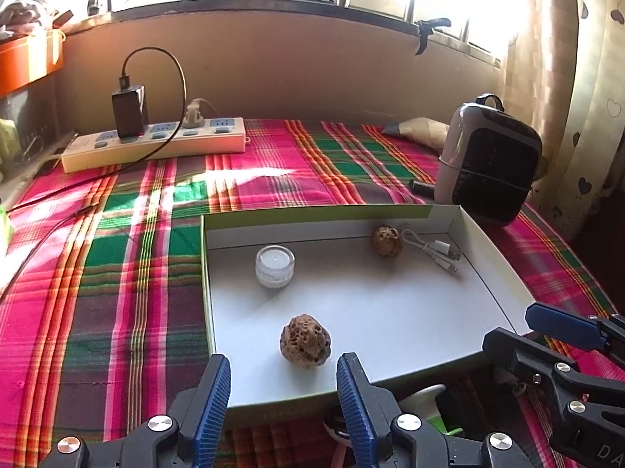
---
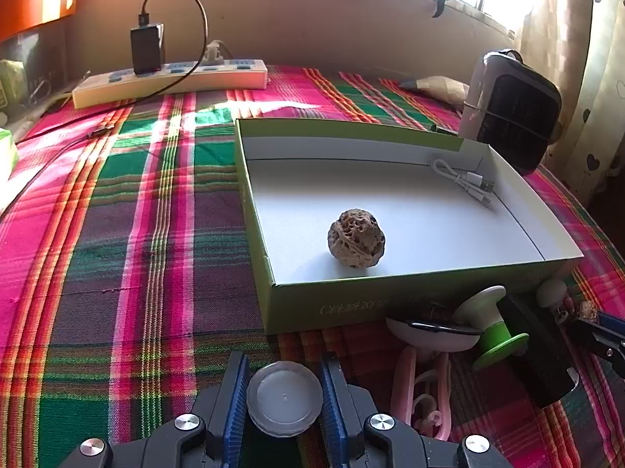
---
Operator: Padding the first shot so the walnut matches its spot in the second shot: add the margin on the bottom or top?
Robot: bottom
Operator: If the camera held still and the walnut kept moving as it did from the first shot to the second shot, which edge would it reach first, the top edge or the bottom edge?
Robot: the top edge
